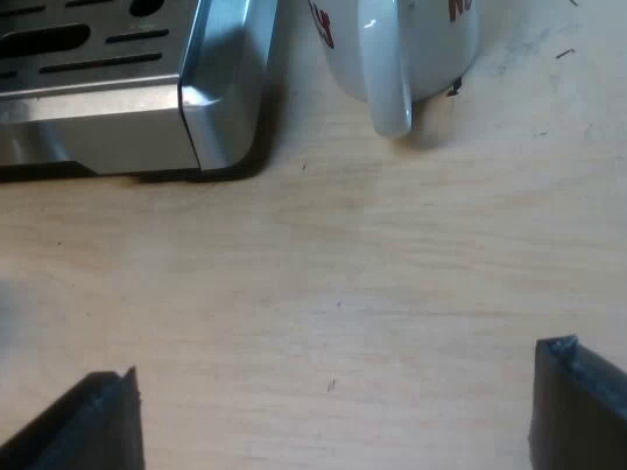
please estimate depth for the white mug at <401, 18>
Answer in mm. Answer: 317 millimetres.
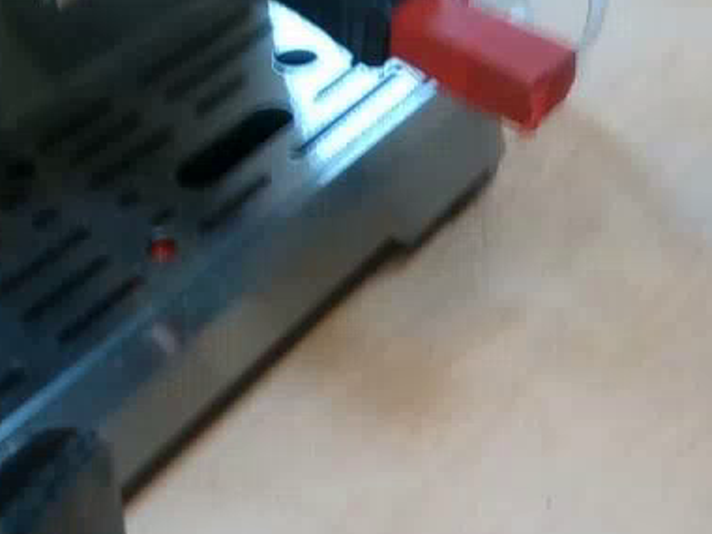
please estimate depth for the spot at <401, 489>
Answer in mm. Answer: 379 millimetres.
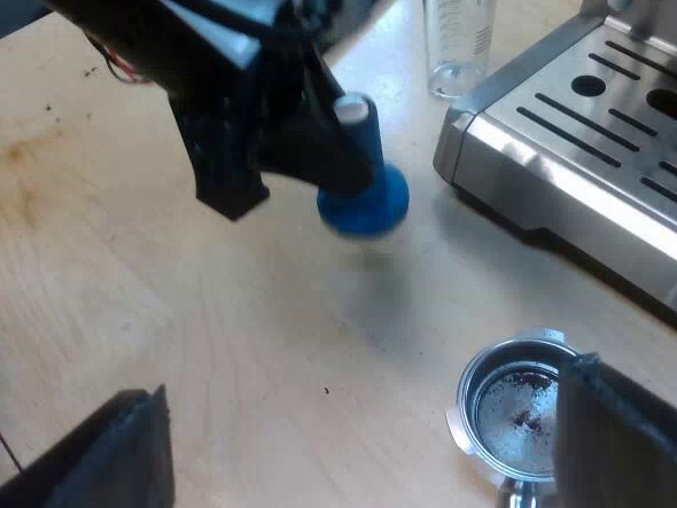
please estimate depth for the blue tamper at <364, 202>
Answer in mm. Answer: 360 millimetres.
